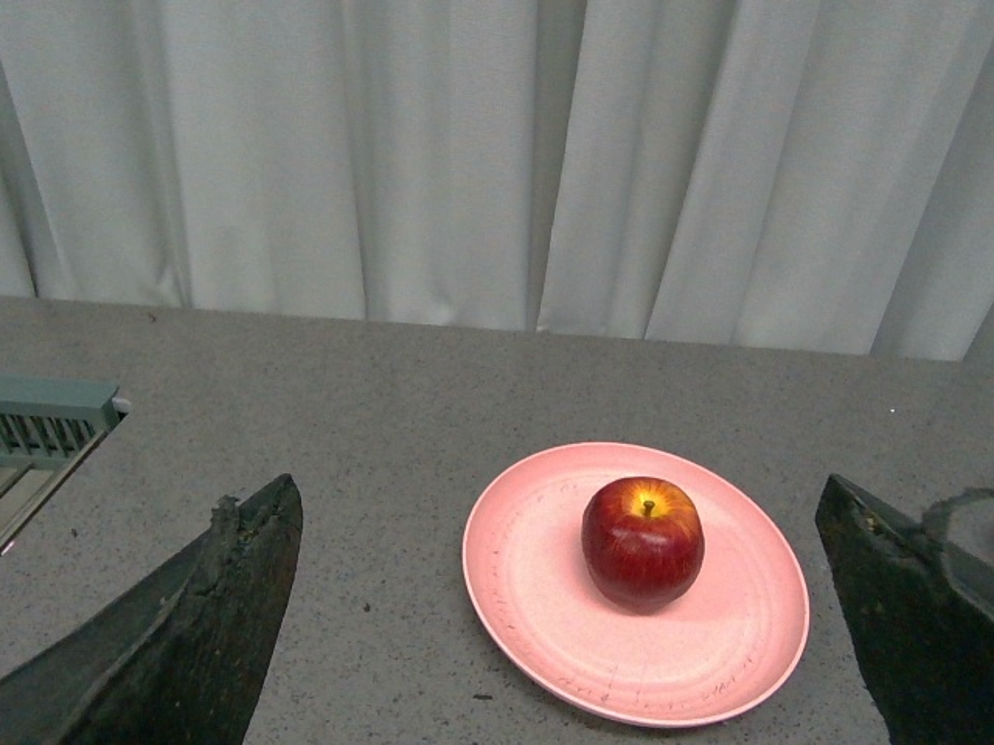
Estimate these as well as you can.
- the apple grasp width: 7.4 cm
- farther object (the apple | the grey-green ribbed fixture): the grey-green ribbed fixture
